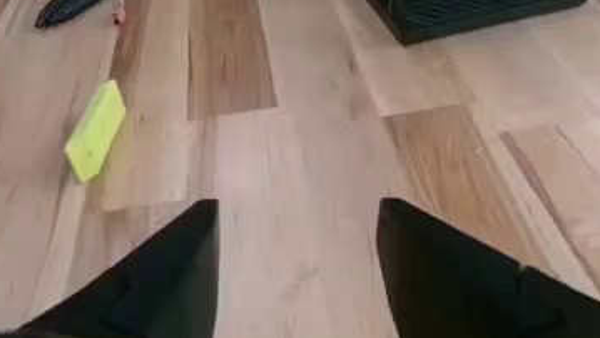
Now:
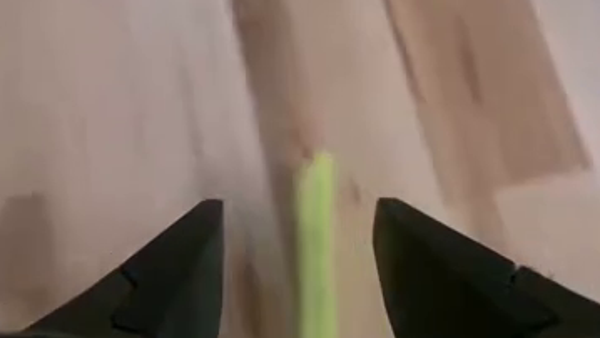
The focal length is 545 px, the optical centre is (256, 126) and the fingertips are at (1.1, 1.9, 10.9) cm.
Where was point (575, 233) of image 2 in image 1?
[258, 131]
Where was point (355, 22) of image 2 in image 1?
[170, 60]
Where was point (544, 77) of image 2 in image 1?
[263, 73]
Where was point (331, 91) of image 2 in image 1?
[147, 84]
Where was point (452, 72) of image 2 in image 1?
[213, 75]
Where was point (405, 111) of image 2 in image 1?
[182, 89]
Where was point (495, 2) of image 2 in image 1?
[247, 49]
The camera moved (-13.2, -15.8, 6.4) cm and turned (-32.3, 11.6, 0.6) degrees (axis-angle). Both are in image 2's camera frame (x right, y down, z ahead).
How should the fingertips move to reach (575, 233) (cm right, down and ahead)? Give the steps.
Match in image 1: (258, 131)
Lens distortion: small
Corrected for the turn = (258, 131) rotated by (32.3, -11.6, -0.6) degrees = (131, -216)
Disparity in y = -216 - 233 = -449 px
Pixels from centre = -216 - 126 = -342 px
Depth = (focal length * move down - pixels from centre * move ahead) / disparity = (545 * (-15.8) - (-342) * 6.4) / (-449) = (-8611 - (-2188.8)) / (-449) = -6422.2 / (-449) = 14.3 cm
Right of the camera = (x - centre x) * depth / focal length = (575 - 256) * 14.3 / 545 = 8.4 cm
Down from the camera = (y - centre y) * depth / focal length = (233 - 126) * 14.3 / 545 = 2.8 cm
From the fingertips = (right, down, depth) - fingertips = (8.4, 2.8, 14.3) - (1.1, 1.9, 10.9) = (7.3, 0.9, 3.4) cm
Between the fingers? no
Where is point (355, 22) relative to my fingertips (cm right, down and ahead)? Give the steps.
Match in image 1: (170, 60)
Lens distortion: small
Corrected for the turn = (170, 60) rotated by (32.3, -11.6, -0.6) degrees = (1, -337)
Disparity in y = -337 - 22 = -359 px
Pixels from centre = -337 - 126 = -463 px
Depth = (focal length * move down - pixels from centre * move ahead) / disparity = (545 * (-15.8) - (-463) * 6.4) / (-359) = (-8611 - (-2963.2)) / (-359) = -5647.8 / (-359) = 15.7 cm
Right of the camera = (x - centre x) * depth / focal length = (355 - 256) * 15.7 / 545 = 2.9 cm
Down from the camera = (y - centre y) * depth / focal length = (22 - 126) * 15.7 / 545 = -3.0 cm
From the fingertips = (right, down, depth) - fingertips = (2.9, -3.0, 15.7) - (1.1, 1.9, 10.9) = (1.8, -4.9, 4.8) cm
Between the fingers? no
